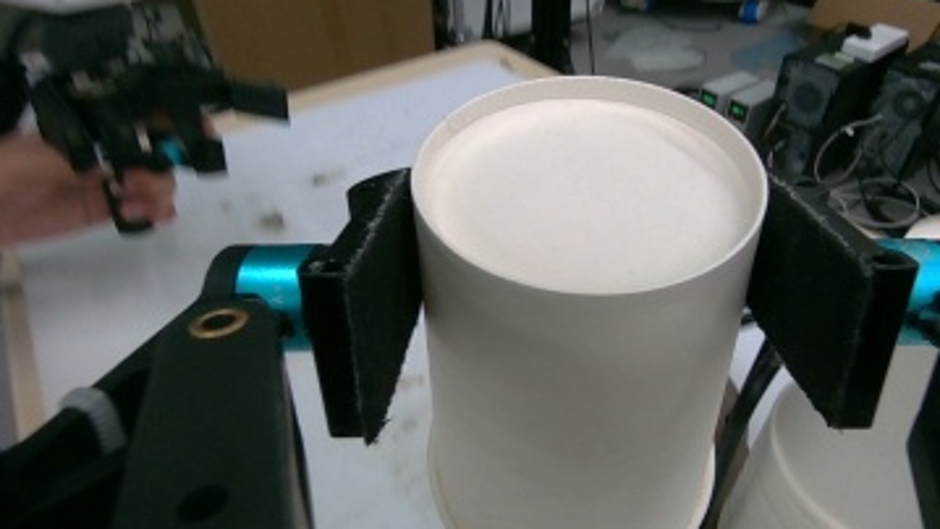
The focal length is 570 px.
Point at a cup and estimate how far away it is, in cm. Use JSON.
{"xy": [590, 291], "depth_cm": 7.6}
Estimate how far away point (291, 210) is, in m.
0.481
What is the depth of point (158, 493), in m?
0.047
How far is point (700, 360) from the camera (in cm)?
9.1
